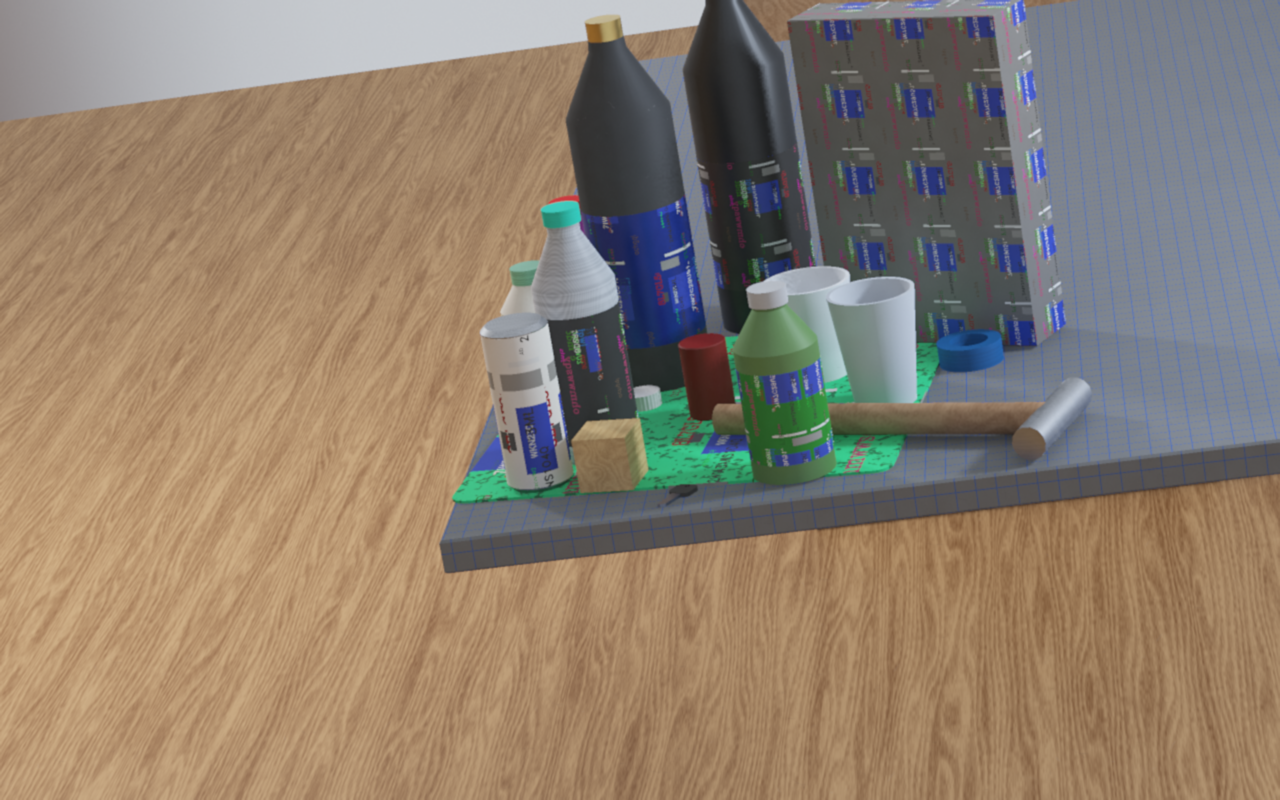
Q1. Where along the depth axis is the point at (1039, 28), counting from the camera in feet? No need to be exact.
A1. Around 14 ft.

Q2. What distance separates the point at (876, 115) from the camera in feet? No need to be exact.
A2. Around 10 ft.

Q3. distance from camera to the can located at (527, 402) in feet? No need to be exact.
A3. Around 9 ft.

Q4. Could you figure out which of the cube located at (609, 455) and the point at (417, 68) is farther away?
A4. The point at (417, 68).

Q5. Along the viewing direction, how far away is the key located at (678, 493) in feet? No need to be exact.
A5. Around 9 ft.

